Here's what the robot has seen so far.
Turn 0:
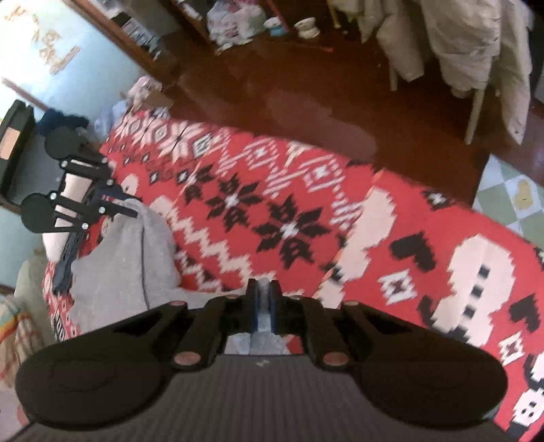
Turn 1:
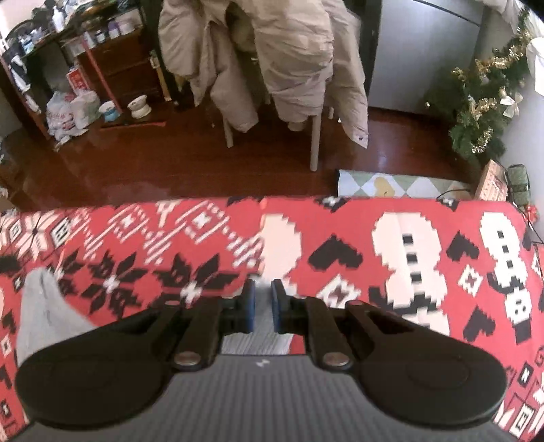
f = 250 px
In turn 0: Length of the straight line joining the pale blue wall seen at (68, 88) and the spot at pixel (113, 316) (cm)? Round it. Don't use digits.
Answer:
One hundred sixty-nine centimetres.
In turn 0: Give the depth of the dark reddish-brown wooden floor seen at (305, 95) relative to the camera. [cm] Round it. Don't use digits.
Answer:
Ninety-eight centimetres.
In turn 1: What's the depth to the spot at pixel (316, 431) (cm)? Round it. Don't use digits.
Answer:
Three centimetres.
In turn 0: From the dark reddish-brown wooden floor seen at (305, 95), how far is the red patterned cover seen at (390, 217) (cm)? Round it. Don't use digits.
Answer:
Ninety-six centimetres.
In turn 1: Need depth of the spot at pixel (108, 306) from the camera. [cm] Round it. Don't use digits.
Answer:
Eighteen centimetres.
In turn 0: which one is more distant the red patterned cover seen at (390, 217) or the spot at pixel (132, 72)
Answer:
The spot at pixel (132, 72).
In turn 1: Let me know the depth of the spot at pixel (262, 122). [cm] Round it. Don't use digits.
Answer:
One hundred seven centimetres.
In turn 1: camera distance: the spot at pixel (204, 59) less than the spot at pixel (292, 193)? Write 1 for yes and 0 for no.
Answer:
1
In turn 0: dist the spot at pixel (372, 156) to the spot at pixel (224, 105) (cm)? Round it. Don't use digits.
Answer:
Eighty-five centimetres.
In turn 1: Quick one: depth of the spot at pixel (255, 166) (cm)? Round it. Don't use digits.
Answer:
Ninety-four centimetres.
